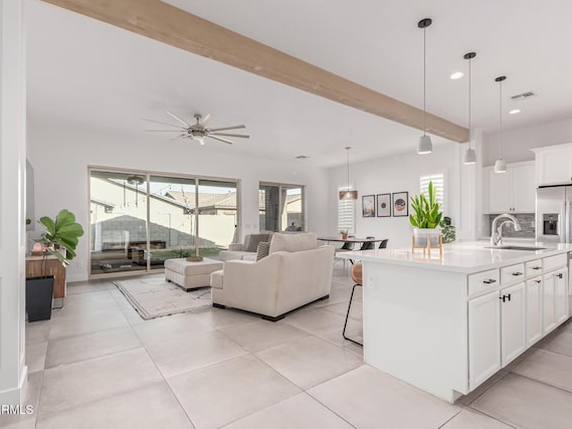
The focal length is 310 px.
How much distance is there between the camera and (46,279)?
11.9 feet

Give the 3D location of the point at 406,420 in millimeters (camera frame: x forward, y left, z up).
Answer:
(1807, -700, -1197)

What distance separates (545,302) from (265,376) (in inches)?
102

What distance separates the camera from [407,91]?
14.0 ft

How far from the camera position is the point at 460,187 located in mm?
6272

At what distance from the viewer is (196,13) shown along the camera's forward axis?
2597mm

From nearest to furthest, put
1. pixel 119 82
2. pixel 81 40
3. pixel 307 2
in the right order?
pixel 307 2, pixel 81 40, pixel 119 82

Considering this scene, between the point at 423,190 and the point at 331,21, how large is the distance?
18.9ft

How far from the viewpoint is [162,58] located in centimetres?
332

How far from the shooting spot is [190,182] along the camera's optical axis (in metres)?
7.45

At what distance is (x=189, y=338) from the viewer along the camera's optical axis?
3053 millimetres

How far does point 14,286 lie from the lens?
6.31 feet

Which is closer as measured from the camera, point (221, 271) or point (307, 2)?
point (307, 2)

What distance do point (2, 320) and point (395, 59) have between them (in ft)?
13.2

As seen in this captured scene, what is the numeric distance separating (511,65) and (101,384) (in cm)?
503

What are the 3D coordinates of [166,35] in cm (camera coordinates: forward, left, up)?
(252, 98, 146)

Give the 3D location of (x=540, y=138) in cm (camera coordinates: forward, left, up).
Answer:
(570, -464, 140)

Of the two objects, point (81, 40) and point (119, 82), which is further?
point (119, 82)

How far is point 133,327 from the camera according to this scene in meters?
3.39

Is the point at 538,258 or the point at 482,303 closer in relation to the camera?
the point at 482,303

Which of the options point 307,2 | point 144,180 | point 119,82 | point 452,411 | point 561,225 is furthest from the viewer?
point 144,180

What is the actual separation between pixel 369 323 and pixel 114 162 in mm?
5966

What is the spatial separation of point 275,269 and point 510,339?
2.16 meters
